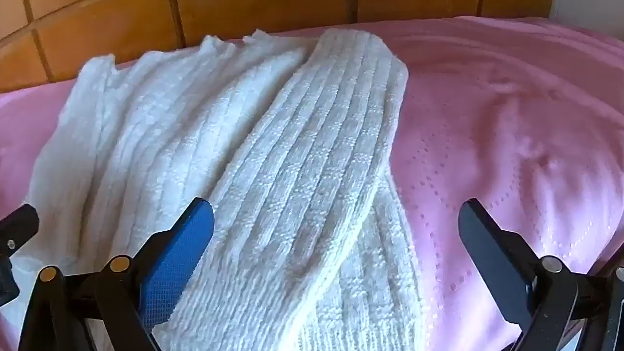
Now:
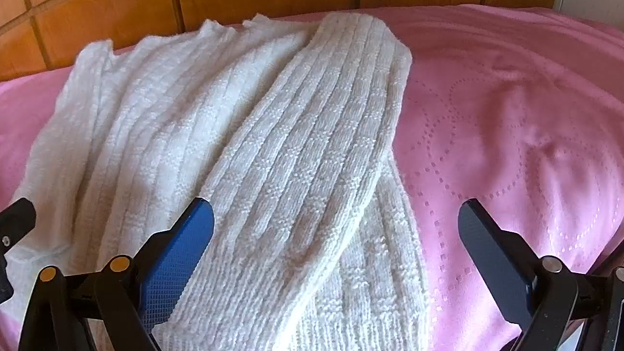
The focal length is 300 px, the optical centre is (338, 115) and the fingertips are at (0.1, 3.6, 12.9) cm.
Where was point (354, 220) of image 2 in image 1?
[353, 233]
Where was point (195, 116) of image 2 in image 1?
[198, 134]
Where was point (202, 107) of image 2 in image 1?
[205, 124]
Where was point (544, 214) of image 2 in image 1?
[537, 223]
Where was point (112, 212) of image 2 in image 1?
[119, 227]
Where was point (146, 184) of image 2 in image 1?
[152, 200]
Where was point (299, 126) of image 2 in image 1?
[298, 143]
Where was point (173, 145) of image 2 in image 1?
[178, 162]
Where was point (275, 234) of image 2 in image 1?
[277, 247]
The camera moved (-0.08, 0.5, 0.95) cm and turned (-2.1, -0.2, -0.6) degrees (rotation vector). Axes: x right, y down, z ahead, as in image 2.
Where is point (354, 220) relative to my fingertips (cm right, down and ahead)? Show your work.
In image 1: (353, 233)
Lens distortion: small
Without the rotation = (353, 233) rotated by (2.1, 0.2, 0.6) degrees = (353, 221)
Parallax in x = 353 − 354 = -1 px, too small to triangulate
Depth by eye ≈ 17.4 cm
Right of the camera ≈ 1.0 cm
Down from the camera ≈ 6.4 cm
From the fingertips = (right, down, depth) − fingertips = (1.0, 6.4, 17.4) − (0.1, 3.6, 12.9) = (0.9, 2.8, 4.5) cm
Between the fingers? no
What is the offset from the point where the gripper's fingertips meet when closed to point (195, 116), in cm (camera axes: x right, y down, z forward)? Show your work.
In image 1: (198, 134)
Lens distortion: small
Without the rotation = (198, 134) rotated by (2.1, 0.2, 0.6) degrees = (199, 122)
Parallax in y = 122 − 116 = 6 px, too small to triangulate
Depth by eye ≈ 22.4 cm
Right of the camera ≈ -11.7 cm
Down from the camera ≈ 0.1 cm
From the fingertips = (right, down, depth) − fingertips = (-11.7, 0.1, 22.4) − (0.1, 3.6, 12.9) = (-11.8, -3.5, 9.5) cm
Between the fingers? no
